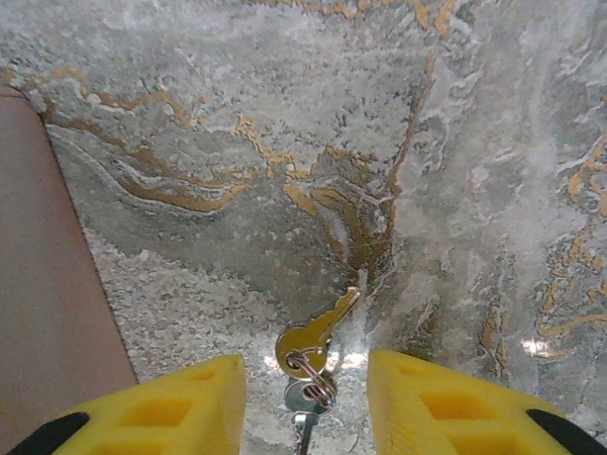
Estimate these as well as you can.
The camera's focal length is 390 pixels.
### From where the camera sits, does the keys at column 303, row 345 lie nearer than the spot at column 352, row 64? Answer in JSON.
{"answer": false}

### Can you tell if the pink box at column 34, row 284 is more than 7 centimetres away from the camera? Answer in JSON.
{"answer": true}

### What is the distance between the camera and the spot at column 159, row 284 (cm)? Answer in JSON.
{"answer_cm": 11}

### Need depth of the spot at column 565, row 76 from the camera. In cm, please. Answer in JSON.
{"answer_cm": 8}

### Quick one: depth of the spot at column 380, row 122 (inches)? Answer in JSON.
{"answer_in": 3}

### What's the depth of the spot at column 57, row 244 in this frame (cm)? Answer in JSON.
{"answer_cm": 10}

